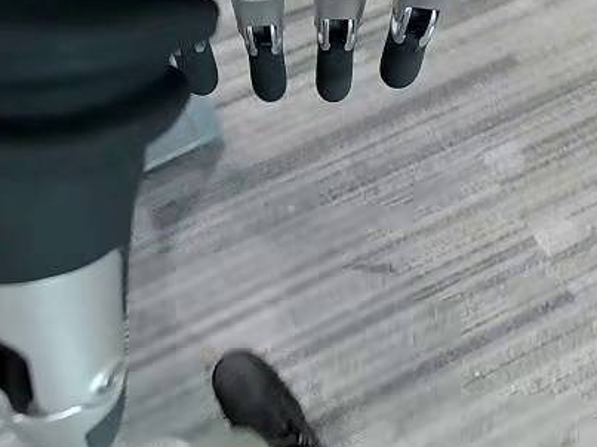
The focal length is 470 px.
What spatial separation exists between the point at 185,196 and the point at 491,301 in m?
0.366

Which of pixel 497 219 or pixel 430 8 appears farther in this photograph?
pixel 497 219

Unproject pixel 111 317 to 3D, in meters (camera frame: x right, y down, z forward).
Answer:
(-0.032, 0.016, 0.080)

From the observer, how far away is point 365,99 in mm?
594

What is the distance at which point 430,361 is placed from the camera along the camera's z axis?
1.638 feet

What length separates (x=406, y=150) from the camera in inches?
22.45

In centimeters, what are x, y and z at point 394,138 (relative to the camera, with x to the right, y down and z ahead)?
(11.9, -10.6, 57.5)

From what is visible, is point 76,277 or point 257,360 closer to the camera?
point 76,277

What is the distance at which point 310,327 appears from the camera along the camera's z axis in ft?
1.673

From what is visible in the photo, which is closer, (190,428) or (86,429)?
(86,429)

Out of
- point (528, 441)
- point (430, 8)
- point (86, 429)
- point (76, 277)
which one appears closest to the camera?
point (76, 277)

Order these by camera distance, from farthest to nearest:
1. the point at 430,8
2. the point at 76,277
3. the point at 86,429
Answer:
the point at 430,8
the point at 86,429
the point at 76,277

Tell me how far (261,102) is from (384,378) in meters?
0.359

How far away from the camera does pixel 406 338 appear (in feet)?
1.658

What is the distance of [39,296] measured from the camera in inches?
2.59

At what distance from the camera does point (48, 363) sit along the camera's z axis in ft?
0.247

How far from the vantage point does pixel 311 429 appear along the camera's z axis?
48.1cm

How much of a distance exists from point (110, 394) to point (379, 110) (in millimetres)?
545

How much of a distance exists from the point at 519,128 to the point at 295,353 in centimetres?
38.1

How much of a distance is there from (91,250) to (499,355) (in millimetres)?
513

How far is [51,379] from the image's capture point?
0.078 meters

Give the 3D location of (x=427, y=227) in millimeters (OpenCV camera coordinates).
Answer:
(148, 4, 539)

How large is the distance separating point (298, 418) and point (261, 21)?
0.405 metres
